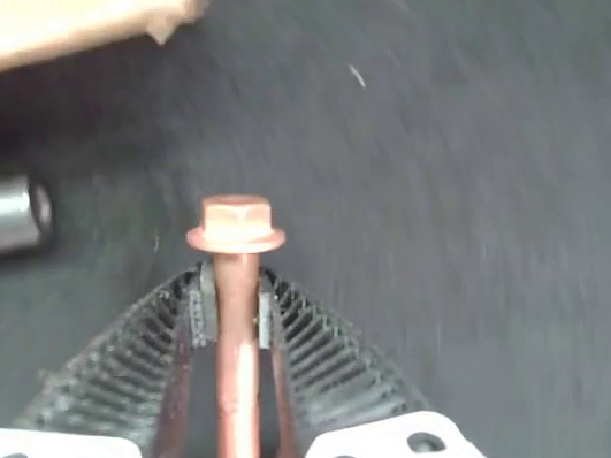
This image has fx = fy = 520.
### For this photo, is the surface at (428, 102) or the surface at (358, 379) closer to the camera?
the surface at (358, 379)

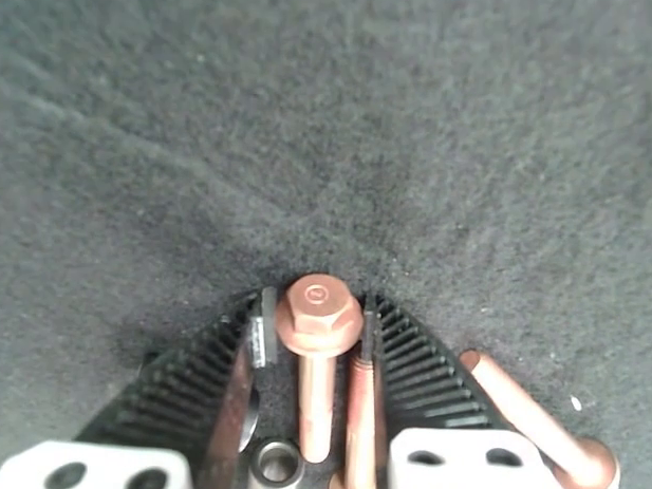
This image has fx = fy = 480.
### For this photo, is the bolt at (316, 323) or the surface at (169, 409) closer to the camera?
the surface at (169, 409)

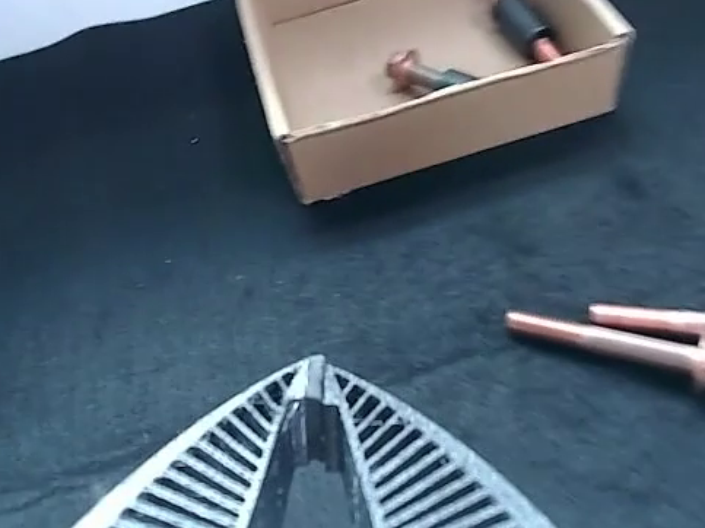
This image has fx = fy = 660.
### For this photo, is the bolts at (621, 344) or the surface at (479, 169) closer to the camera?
the bolts at (621, 344)

